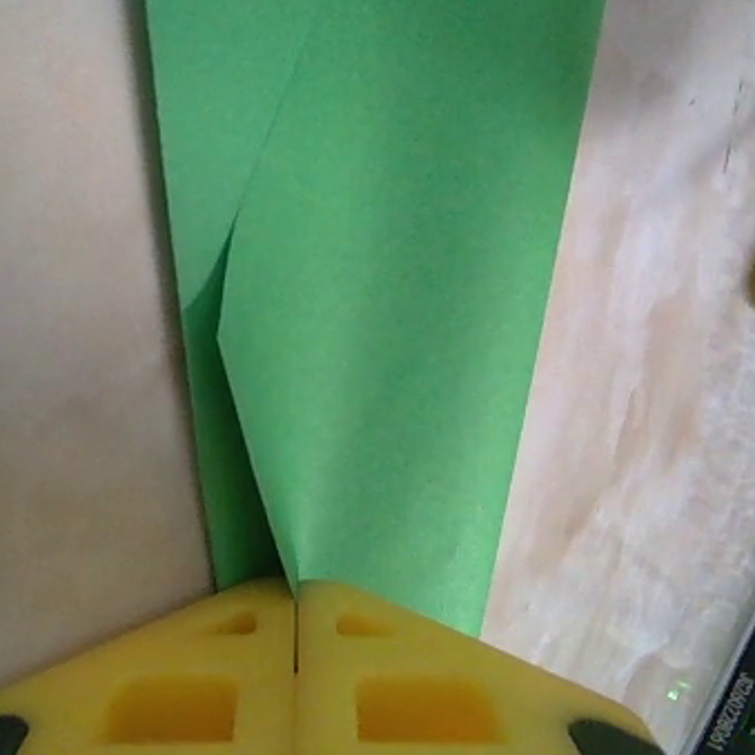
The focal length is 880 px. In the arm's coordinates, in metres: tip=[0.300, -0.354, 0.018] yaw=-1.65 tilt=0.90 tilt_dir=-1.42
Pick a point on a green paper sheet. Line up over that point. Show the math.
Green paper sheet: pixel (370, 210)
Going straight down, the gripper lands at: (268, 611)
Error right in the image ≈ 0.009 m
Error up in the image ≈ 0.044 m
Image right, in the arm's axes = (cos(yaw), sin(yaw)) = (cos(-1.65), sin(-1.65)) = (-0.079, -0.997)
Image up, in the arm's axes = (-sin(yaw), cos(yaw)) = (0.997, -0.079)
Move = error right × image right + error up × image up = 0.009 × (-0.079, -0.997) + 0.044 × (0.997, -0.079) = (0.043, -0.012) m
Goal = tip + move = (0.300, -0.354) + (0.043, -0.012) = (0.343, -0.366) m
Length of the move = √(0.043² + (-0.012)²) = 0.045 m
Lined up already (within 0.02 m)? 0.045 ≥ 0.02, so no
